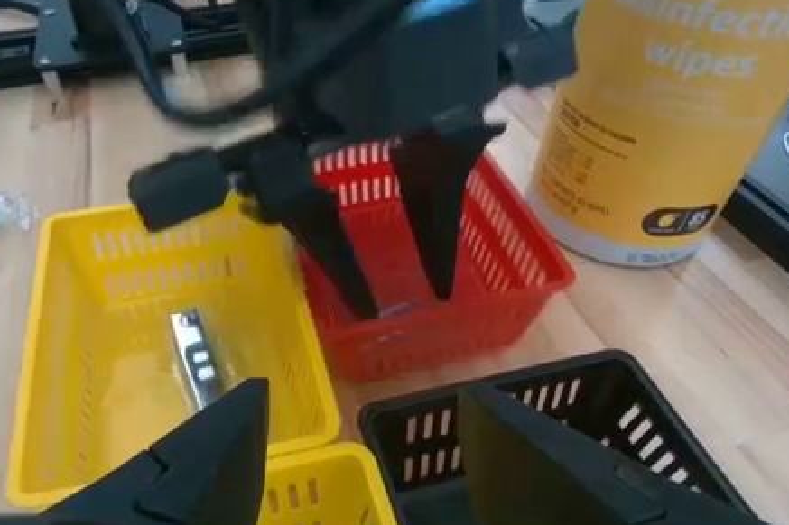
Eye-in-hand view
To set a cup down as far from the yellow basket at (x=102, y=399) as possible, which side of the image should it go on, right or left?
Right.
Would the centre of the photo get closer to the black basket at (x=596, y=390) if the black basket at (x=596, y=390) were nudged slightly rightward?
No.
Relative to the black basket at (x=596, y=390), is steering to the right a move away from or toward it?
Toward.
